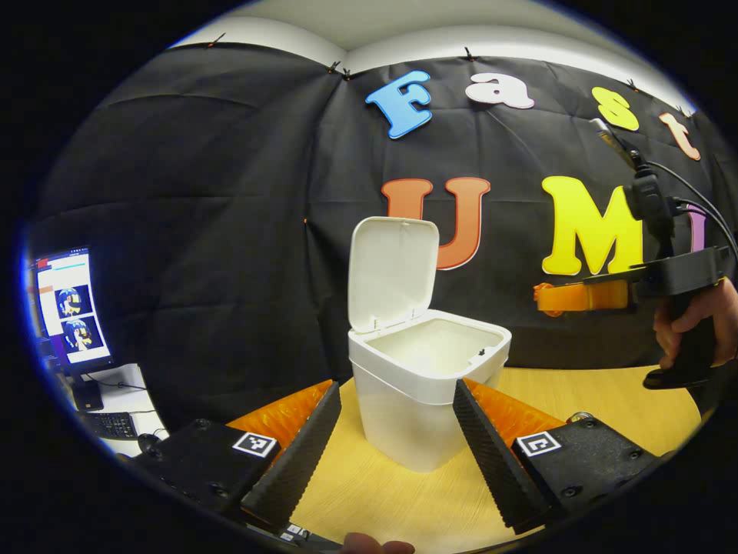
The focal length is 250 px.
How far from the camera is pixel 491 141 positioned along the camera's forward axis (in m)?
0.560

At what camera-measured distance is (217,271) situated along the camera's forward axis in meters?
0.637

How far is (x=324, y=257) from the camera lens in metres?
0.818

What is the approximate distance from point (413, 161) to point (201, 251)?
0.713 metres

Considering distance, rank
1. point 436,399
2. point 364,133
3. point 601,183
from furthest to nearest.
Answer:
point 364,133 → point 601,183 → point 436,399

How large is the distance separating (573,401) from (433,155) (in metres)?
0.895

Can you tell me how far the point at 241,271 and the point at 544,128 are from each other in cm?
105.0

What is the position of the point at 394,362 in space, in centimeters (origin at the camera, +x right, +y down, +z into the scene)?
(2.8, 11.3, 27.1)

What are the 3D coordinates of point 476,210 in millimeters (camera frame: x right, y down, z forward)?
(291, -214, 613)

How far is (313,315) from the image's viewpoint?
839 mm

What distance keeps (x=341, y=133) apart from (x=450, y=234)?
0.577 metres

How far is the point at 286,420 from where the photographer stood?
0.309ft

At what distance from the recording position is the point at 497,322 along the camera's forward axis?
61.9 centimetres

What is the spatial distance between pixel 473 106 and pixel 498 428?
0.898m

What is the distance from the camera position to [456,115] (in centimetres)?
59.5

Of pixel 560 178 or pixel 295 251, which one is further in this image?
pixel 295 251

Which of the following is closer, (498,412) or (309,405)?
(498,412)

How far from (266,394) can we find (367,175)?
35.80 inches

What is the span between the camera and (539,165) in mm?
503

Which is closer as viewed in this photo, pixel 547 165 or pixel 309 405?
pixel 309 405

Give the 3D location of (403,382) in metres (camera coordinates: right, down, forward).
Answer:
(0.036, 0.138, 0.260)

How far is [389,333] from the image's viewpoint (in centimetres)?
38.8

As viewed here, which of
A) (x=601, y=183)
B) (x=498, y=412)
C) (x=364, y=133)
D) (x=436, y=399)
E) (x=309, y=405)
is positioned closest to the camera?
(x=498, y=412)
